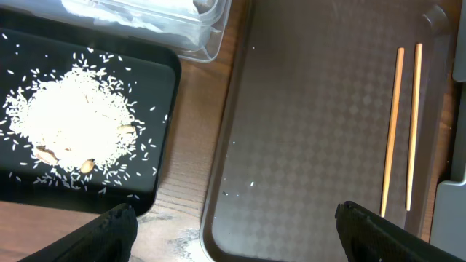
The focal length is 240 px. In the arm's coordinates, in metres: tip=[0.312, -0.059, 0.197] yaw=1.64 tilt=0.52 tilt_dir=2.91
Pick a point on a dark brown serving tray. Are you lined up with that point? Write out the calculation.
Dark brown serving tray: pixel (300, 153)
Spot straight below the gripper: (206, 164)
Error right in the image ≈ 0.123 m
Error up in the image ≈ 0.014 m
Image right, in the arm's axes = (cos(yaw), sin(yaw)) = (cos(1.64), sin(1.64)) = (-0.069, 0.998)
Image up, in the arm's axes = (-sin(yaw), cos(yaw)) = (-0.998, -0.069)
Move = error right × image right + error up × image up = 0.123 × (-0.069, 0.998) + 0.014 × (-0.998, -0.069) = (-0.022, 0.122) m
Target = tip + move = (0.312, -0.059) + (-0.022, 0.122) = (0.290, 0.063) m
Length of the move = √((-0.022)² + 0.122²) = 0.124 m
Lined up (within 0.02 m)? 0.124 ≥ 0.02, so no
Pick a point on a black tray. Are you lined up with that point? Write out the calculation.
Black tray: pixel (49, 39)
Spot straight below the gripper: (206, 164)
Error right in the image ≈ -0.184 m
Error up in the image ≈ 0.146 m
Image right, in the arm's axes = (cos(yaw), sin(yaw)) = (cos(1.64), sin(1.64)) = (-0.069, 0.998)
Image up, in the arm's axes = (-sin(yaw), cos(yaw)) = (-0.998, -0.069)
Move = error right × image right + error up × image up = -0.184 × (-0.069, 0.998) + 0.146 × (-0.998, -0.069) = (-0.133, -0.194) m
Target = tip + move = (0.312, -0.059) + (-0.133, -0.194) = (0.179, -0.253) m
Length of the move = √((-0.133)² + (-0.194)²) = 0.235 m
Lined up (within 0.02 m)? 0.235 ≥ 0.02, so no
